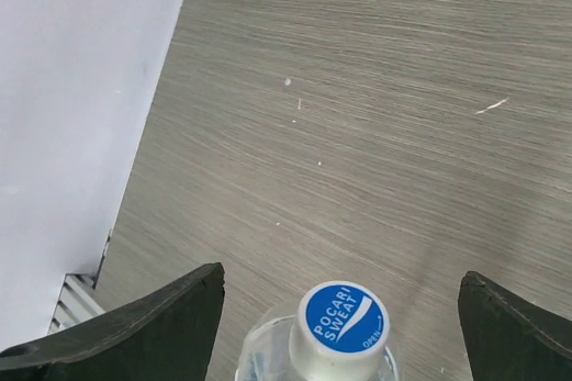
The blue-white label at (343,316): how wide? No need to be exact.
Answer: 25 mm
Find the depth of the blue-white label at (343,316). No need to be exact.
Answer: 137 mm
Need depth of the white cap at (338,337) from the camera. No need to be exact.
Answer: 131 mm
